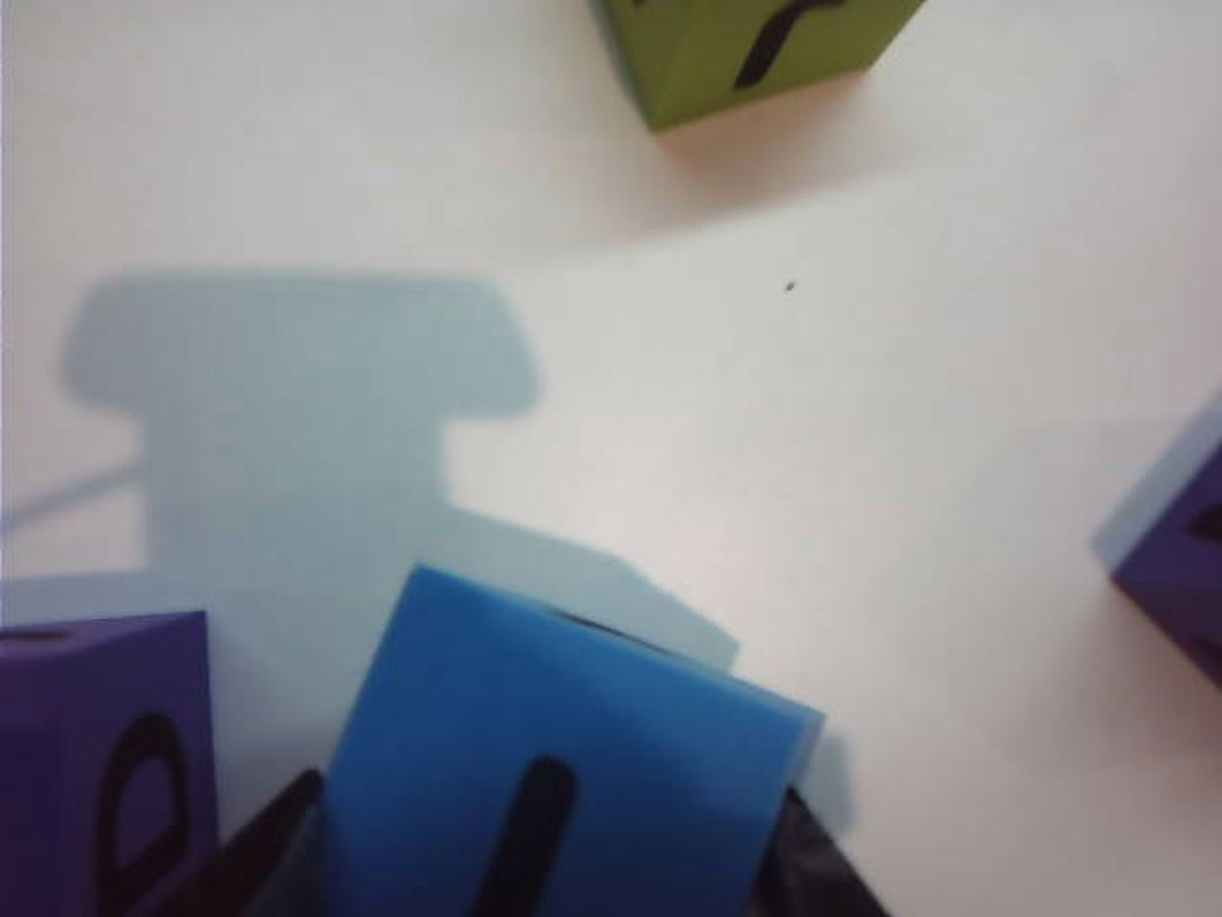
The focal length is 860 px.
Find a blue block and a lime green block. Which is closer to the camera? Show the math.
Blue block: at (537, 763), depth ≈ 9.2 cm
Lime green block: at (701, 56), depth ≈ 14.6 cm
Depths: 9.2 < 14.6
Closer: blue block
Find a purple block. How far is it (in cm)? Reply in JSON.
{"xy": [107, 788], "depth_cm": 12.1}
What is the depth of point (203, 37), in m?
0.168
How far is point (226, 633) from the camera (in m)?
0.161
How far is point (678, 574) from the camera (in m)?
0.171
